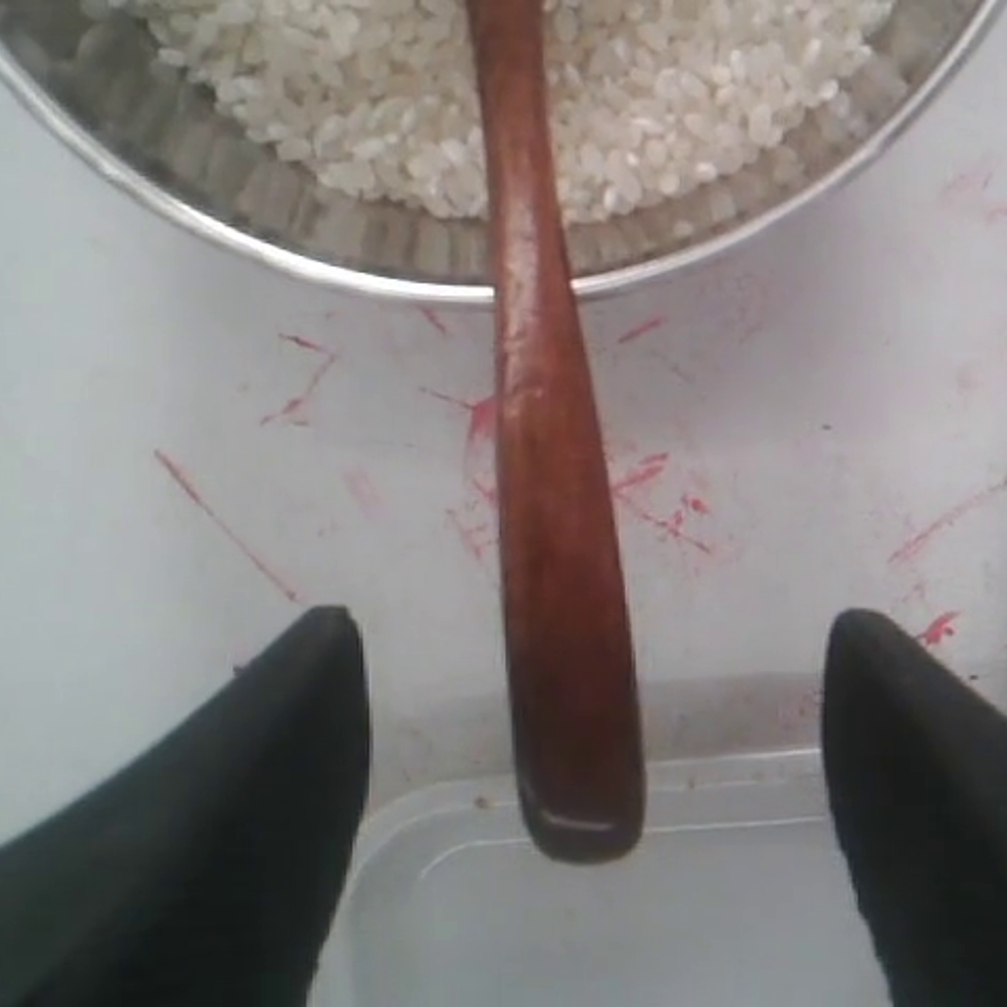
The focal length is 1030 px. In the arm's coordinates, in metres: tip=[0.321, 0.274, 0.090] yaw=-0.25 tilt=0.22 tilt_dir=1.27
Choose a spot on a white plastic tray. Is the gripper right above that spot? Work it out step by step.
White plastic tray: at (552, 924)
Where the gripper would land: (584, 732)
Offset right in the picture: about -0.003 m
Offset up in the picture: about -0.074 m
Picture right, in the arm's axes = (cos(yaw), sin(yaw)) = (cos(-0.25), sin(-0.25)) = (0.969, -0.247)
Picture up, in the arm's axes = (-sin(yaw), cos(yaw)) = (0.247, 0.969)
Move = offset right * picture right + offset up * picture up = -0.003 * (0.969, -0.247) + (-0.074) * (0.247, 0.969) = (-0.021, -0.071) m
Goal = tip + move = (0.321, 0.274) + (-0.021, -0.071) = (0.300, 0.203) m
Distance to move = sqrt((-0.021)^2 + (-0.071)^2) = 0.074 m
Lined up (within 0.02 m)? 0.074 >= 0.02, so no
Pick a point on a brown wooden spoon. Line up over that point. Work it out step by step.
Brown wooden spoon: at (552, 483)
Where the gripper would land: (584, 732)
Offset right in the picture: about -0.004 m
Offset up in the picture: about 0.029 m
Picture right, in the arm's axes = (cos(yaw), sin(yaw)) = (cos(-0.25), sin(-0.25)) = (0.969, -0.247)
Picture up, in the arm's axes = (-sin(yaw), cos(yaw)) = (0.247, 0.969)
Move = offset right * picture right + offset up * picture up = -0.004 * (0.969, -0.247) + 0.029 * (0.247, 0.969) = (0.003, 0.029) m
Goal = tip + move = (0.321, 0.274) + (0.003, 0.029) = (0.324, 0.303) m
Distance to move = sqrt(0.003^2 + 0.029^2) = 0.029 m
Already lined up (within 0.02 m)? 0.029 >= 0.02, so no
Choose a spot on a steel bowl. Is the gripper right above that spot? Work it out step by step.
Steel bowl: at (175, 158)
Where the gripper would land: (584, 732)
Offset right in the picture: about -0.052 m
Offset up in the picture: about 0.065 m
Picture right, in the arm's axes = (cos(yaw), sin(yaw)) = (cos(-0.25), sin(-0.25)) = (0.969, -0.247)
Picture up, in the arm's axes = (-sin(yaw), cos(yaw)) = (0.247, 0.969)
Move = offset right * picture right + offset up * picture up = -0.052 * (0.969, -0.247) + 0.065 * (0.247, 0.969) = (-0.034, 0.076) m
Goal = tip + move = (0.321, 0.274) + (-0.034, 0.076) = (0.287, 0.350) m
Distance to move = sqrt((-0.034)^2 + 0.076^2) = 0.083 m
Lined up (within 0.02 m)? 0.083 >= 0.02, so no
